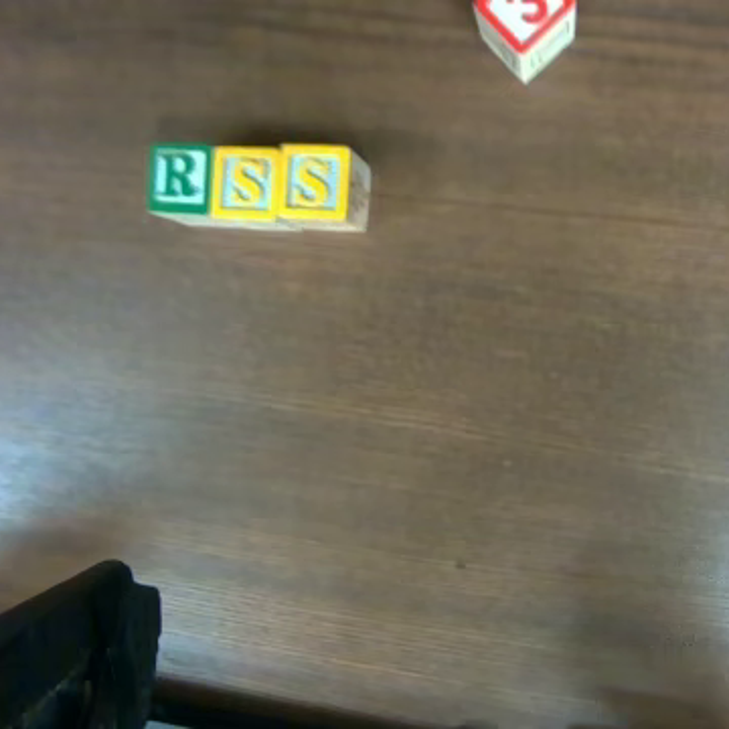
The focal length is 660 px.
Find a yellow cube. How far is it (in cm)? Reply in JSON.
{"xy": [329, 173], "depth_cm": 27.5}
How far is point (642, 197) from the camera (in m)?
0.285
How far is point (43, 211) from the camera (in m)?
0.328
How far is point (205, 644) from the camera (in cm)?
32.3
